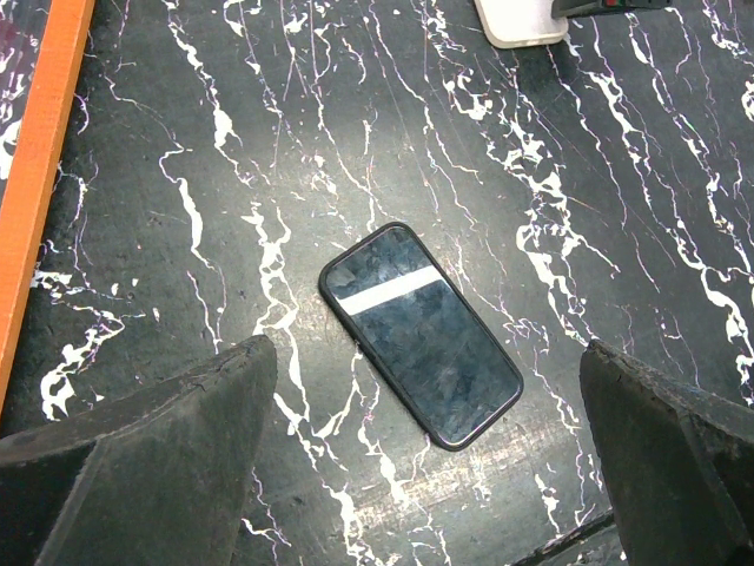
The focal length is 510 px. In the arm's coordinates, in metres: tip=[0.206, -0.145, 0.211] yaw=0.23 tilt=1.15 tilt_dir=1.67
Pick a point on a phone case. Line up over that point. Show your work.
Phone case: at (442, 442)
Spot straight below the gripper: (347, 386)
Error right in the image: about 0.062 m
Error up in the image: about -0.035 m
Image right, in the arm's axes = (cos(yaw), sin(yaw)) = (cos(0.23), sin(0.23)) = (0.974, 0.228)
Image up, in the arm's axes = (-sin(yaw), cos(yaw)) = (-0.228, 0.974)
Move = error right * image right + error up * image up = 0.062 * (0.974, 0.228) + (-0.035) * (-0.228, 0.974) = (0.068, -0.020) m
New position = tip + move = (0.206, -0.145) + (0.068, -0.020) = (0.274, -0.165) m
Distance to move = sqrt(0.068^2 + (-0.020)^2) = 0.071 m
Lined up already (within 0.02 m)? 0.071 >= 0.02, so no
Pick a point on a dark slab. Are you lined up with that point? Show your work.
Dark slab: at (286, 124)
Spot straight below the gripper: (347, 386)
Error right in the image: about -0.051 m
Error up in the image: about 0.181 m
Image right, in the arm's axes = (cos(yaw), sin(yaw)) = (cos(0.23), sin(0.23)) = (0.974, 0.228)
Image up, in the arm's axes = (-sin(yaw), cos(yaw)) = (-0.228, 0.974)
Move = error right * image right + error up * image up = -0.051 * (0.974, 0.228) + 0.181 * (-0.228, 0.974) = (-0.091, 0.165) m
New position = tip + move = (0.206, -0.145) + (-0.091, 0.165) = (0.115, 0.020) m
Distance to move = sqrt((-0.091)^2 + 0.165^2) = 0.188 m
Lined up (within 0.02 m)? 0.188 >= 0.02, so no
